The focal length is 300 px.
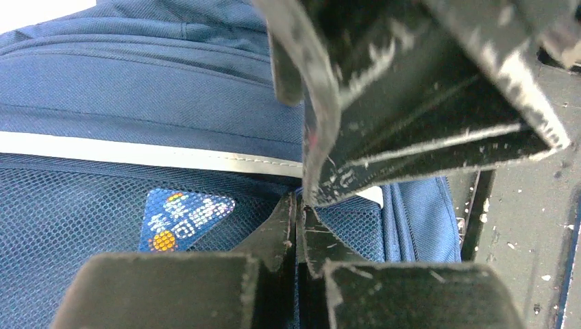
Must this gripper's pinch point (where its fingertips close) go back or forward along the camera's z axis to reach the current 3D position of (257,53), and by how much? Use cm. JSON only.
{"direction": "forward", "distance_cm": 2.8}

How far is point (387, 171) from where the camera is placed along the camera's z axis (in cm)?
9.7

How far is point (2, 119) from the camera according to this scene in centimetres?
13.7

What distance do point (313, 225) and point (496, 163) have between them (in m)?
0.057

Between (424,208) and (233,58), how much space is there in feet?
0.456

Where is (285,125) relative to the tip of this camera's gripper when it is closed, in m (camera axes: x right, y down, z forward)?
(-0.005, -0.040, 0.006)

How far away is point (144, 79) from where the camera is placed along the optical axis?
0.149 m

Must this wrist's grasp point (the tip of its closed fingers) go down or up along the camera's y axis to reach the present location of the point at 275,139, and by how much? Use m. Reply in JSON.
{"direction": "up", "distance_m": 0.032}

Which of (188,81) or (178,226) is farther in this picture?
(188,81)

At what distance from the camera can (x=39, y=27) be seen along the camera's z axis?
0.549ft

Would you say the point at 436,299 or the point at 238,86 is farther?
the point at 238,86

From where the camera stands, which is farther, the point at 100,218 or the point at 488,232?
the point at 488,232

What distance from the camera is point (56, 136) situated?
0.435ft

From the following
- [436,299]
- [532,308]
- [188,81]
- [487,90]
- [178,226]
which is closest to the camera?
[436,299]

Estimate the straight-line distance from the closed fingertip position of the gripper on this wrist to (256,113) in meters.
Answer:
0.050

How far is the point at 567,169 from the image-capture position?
8.34 inches

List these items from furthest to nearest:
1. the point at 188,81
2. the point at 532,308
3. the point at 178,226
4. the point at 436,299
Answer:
the point at 532,308, the point at 188,81, the point at 178,226, the point at 436,299

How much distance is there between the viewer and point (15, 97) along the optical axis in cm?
14.2

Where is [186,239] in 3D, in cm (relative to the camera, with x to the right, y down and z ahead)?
(-4.8, 3.3, 13.0)

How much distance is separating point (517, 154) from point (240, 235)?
110 mm

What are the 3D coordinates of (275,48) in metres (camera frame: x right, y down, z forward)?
(-0.008, -0.046, 0.116)

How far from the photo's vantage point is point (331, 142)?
0.065 metres

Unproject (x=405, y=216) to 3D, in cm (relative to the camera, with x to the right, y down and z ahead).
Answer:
(5.8, 2.7, 15.6)

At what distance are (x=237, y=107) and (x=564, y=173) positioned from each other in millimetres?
235

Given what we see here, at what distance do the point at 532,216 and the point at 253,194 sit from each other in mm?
201

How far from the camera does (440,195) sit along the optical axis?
0.569 feet

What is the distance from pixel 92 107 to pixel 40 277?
7.9cm
